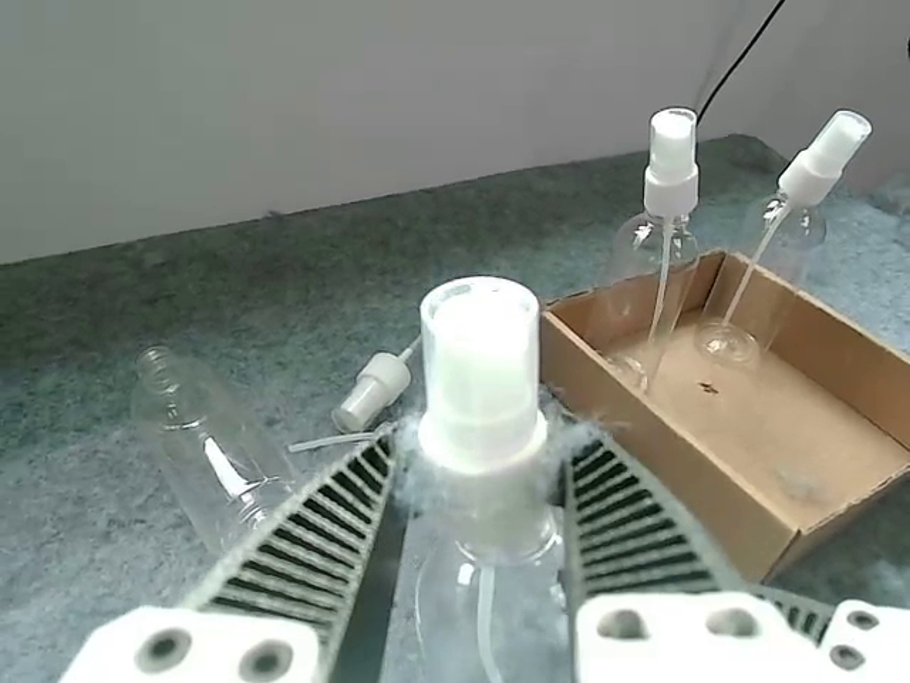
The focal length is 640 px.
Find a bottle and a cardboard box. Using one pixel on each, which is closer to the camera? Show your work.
Bottle: pixel (229, 477), depth ≈ 28.6 cm
Cardboard box: pixel (775, 454), depth ≈ 33.1 cm
Compare the depths: 28.6 < 33.1
Closer to the camera: bottle
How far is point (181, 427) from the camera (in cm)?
30.5
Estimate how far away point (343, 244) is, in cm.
44.5
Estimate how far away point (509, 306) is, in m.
0.101
